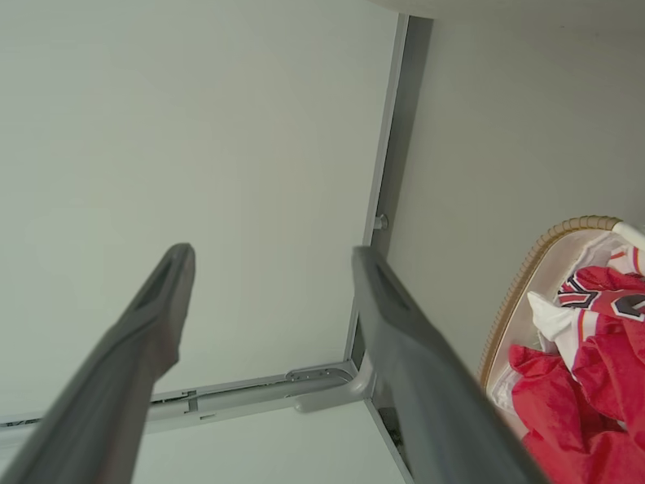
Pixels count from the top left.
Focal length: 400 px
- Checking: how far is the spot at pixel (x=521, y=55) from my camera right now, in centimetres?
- 60.9 cm.
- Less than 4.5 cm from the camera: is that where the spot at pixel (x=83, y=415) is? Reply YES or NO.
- NO.
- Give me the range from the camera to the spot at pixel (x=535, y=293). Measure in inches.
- 16.5 in.
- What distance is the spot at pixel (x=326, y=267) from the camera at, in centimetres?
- 96.3 cm.
